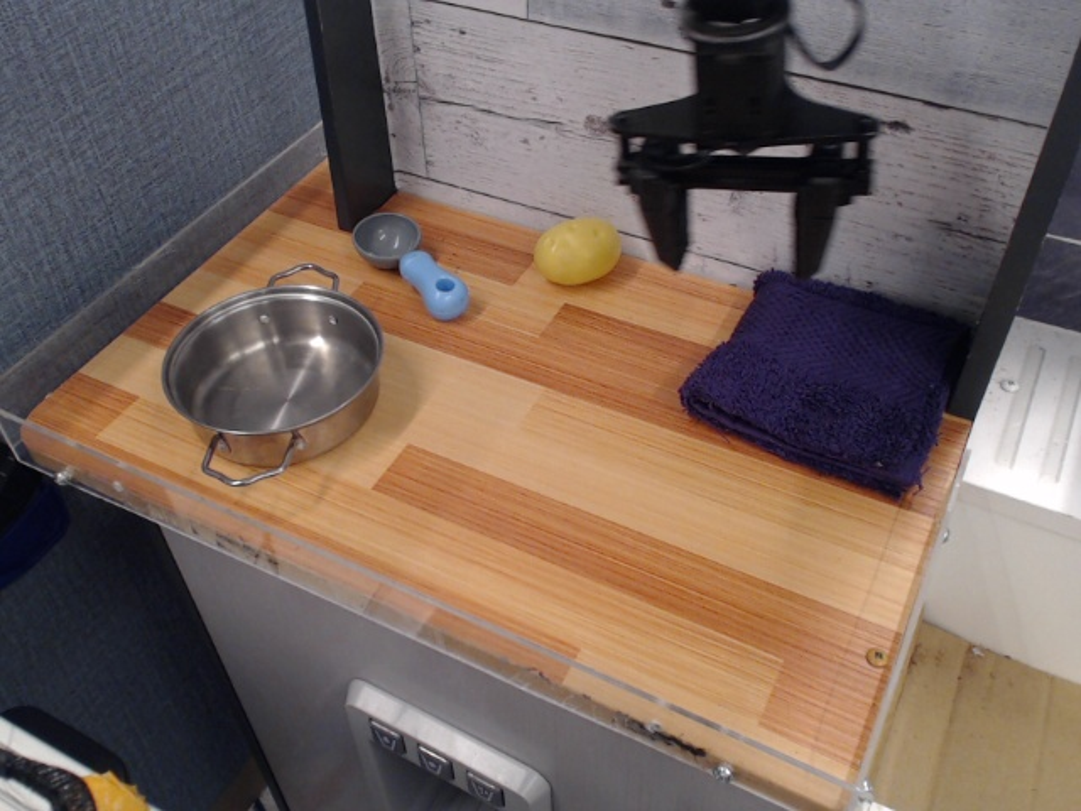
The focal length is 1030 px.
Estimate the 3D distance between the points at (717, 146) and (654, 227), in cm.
4.9
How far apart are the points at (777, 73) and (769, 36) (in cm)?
3.2
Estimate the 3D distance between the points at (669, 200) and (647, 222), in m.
0.016
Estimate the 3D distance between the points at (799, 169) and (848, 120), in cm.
2.6
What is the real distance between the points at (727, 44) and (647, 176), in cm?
7.1
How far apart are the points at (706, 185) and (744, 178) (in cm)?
1.6
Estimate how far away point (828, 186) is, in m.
0.391
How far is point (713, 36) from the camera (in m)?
0.357
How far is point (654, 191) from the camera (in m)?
0.417
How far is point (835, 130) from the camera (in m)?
0.385
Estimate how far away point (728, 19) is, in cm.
35.5
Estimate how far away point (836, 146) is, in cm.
39.7
